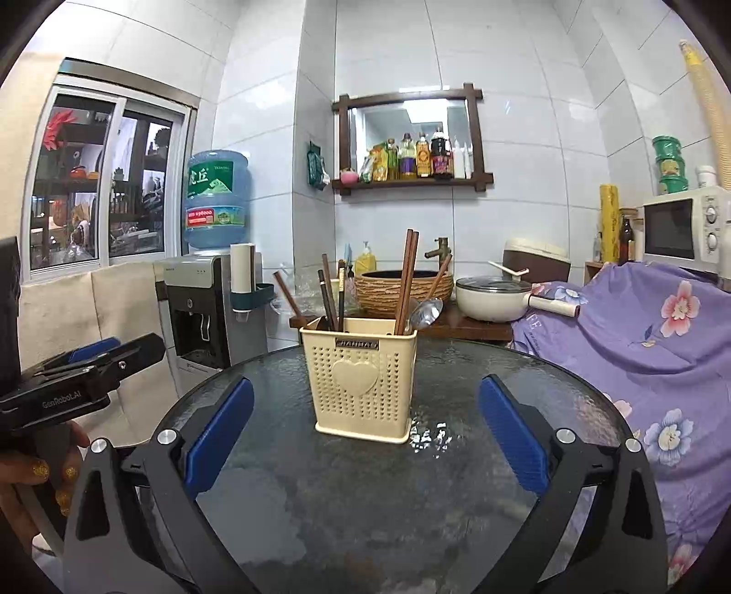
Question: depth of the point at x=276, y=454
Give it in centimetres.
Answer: 31.2 cm

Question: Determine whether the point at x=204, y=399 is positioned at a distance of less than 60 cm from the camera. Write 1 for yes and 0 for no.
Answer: 1

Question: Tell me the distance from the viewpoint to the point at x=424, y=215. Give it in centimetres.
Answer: 128.1 cm

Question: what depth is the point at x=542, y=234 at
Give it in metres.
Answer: 1.121 m

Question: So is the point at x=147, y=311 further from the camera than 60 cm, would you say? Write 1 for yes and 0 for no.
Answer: 1

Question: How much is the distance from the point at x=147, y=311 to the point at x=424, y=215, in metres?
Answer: 1.297 m

